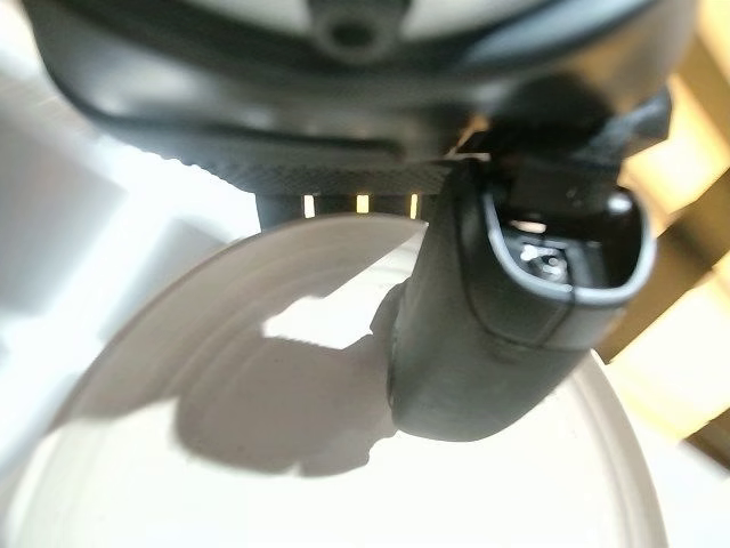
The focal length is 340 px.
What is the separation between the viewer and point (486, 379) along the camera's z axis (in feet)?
0.228

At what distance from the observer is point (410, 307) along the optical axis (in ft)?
0.260

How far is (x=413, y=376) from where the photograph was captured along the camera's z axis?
81 millimetres

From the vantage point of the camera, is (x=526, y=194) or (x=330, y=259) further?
(x=330, y=259)

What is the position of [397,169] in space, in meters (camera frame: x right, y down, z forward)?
(0.003, -0.024, 0.069)

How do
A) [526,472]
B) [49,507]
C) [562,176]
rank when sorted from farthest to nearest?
1. [526,472]
2. [49,507]
3. [562,176]

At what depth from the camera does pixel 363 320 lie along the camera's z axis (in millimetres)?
113

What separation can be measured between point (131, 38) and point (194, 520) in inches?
4.37

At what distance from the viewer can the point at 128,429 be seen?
0.090 metres

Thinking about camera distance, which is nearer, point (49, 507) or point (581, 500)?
point (49, 507)

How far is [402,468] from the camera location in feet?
0.364

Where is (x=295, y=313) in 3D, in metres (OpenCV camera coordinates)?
(-0.027, 0.008, 0.110)

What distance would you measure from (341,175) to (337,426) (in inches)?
3.05

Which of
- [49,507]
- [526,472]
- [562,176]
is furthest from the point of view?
[526,472]

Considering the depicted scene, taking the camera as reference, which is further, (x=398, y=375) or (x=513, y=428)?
(x=513, y=428)

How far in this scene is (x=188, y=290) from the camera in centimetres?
9.3

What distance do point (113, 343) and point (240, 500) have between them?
5.5 cm

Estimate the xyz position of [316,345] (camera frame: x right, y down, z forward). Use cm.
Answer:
(-2.1, 1.8, 11.2)

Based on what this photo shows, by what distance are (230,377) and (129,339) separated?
2.9cm

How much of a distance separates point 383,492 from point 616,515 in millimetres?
91

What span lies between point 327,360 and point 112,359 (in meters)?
0.056

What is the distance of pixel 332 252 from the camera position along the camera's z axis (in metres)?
0.106

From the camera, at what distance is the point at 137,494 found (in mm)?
91
